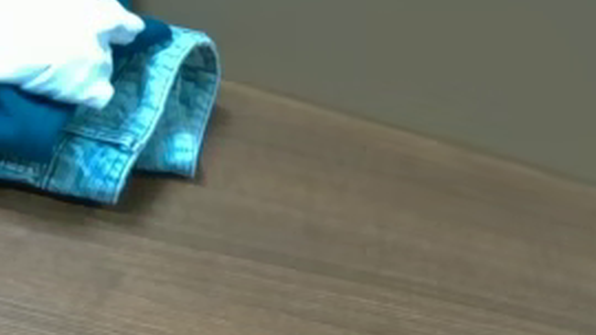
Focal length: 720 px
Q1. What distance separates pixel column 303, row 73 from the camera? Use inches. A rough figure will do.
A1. Looks like 24in.

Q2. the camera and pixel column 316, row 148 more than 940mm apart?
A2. No

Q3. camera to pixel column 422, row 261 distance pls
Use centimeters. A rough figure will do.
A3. Roughly 45cm from the viewpoint.

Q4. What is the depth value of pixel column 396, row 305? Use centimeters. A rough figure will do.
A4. The depth is 41cm.

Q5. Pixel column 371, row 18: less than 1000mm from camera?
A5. Yes

